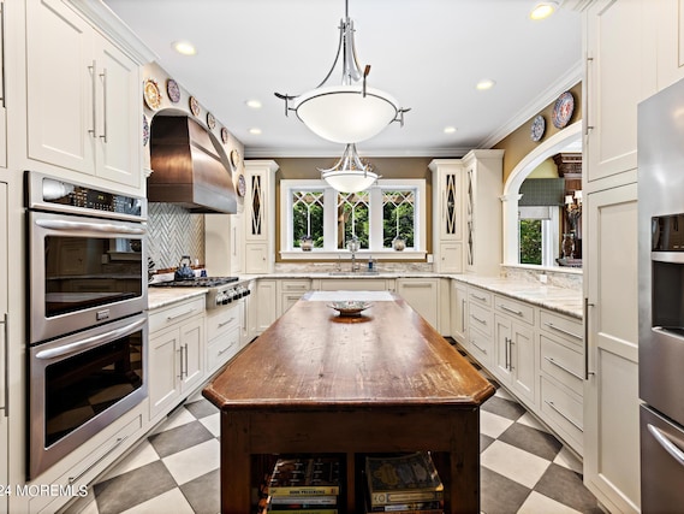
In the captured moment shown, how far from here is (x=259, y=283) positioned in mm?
4644

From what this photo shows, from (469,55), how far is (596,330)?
2.14 m

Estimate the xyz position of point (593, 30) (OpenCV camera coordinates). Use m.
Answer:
(1.15, -1.03, 1.57)

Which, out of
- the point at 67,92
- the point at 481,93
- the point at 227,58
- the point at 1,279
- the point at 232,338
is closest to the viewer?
the point at 1,279

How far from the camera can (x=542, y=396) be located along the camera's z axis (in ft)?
7.67

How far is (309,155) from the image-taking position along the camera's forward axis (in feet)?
16.9

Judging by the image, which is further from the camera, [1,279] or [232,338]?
[232,338]

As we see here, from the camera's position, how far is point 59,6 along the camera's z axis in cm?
159

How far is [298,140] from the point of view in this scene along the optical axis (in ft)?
15.2

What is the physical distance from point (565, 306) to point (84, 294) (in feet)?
8.63

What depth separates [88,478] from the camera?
1.74 metres

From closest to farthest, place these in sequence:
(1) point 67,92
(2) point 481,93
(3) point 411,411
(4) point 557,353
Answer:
1. (3) point 411,411
2. (1) point 67,92
3. (4) point 557,353
4. (2) point 481,93

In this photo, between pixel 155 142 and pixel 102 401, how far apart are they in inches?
85.5

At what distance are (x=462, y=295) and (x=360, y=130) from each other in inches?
120

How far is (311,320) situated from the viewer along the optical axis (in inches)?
80.6

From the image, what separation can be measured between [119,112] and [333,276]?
3019mm

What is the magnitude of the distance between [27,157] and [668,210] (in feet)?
7.55

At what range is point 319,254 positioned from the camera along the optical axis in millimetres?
5247

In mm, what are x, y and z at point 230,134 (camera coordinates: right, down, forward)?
(-1371, -1510, 4371)

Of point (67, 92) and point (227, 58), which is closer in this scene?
point (67, 92)

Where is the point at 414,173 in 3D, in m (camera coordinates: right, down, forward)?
(1.07, -1.22, 5.15)

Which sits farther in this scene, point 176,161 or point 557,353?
point 176,161

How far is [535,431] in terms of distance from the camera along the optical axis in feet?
7.59
